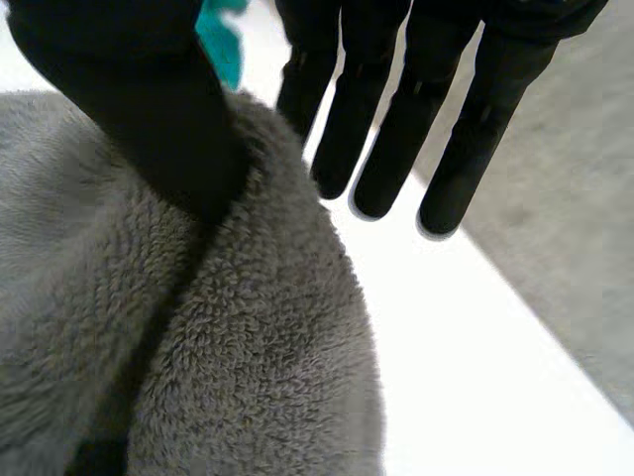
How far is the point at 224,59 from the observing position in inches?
17.63

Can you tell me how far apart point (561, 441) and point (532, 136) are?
369 mm

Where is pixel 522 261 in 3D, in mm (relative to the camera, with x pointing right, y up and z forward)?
(297, -38, 553)

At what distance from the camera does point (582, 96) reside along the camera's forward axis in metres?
0.48

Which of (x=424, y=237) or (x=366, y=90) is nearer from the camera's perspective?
(x=366, y=90)

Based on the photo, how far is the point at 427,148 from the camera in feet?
2.02

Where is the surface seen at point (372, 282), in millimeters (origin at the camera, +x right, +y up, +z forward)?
(53, -42, 352)

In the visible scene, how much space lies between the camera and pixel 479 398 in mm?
336

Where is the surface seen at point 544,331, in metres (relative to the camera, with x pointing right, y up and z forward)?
(0.316, -0.133, 0.531)

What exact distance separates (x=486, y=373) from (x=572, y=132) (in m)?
0.34

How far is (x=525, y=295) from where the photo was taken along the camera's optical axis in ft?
1.82

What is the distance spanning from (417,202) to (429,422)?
1.080 ft

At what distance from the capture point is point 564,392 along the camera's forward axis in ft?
1.46

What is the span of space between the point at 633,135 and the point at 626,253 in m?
0.14

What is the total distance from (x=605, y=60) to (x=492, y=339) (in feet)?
1.19

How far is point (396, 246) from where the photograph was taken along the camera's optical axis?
422mm

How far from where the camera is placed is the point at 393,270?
0.39 meters

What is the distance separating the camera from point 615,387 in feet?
1.65

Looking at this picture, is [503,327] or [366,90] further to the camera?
[503,327]

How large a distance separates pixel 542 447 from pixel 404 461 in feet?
0.60

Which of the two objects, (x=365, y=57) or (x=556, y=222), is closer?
(x=365, y=57)
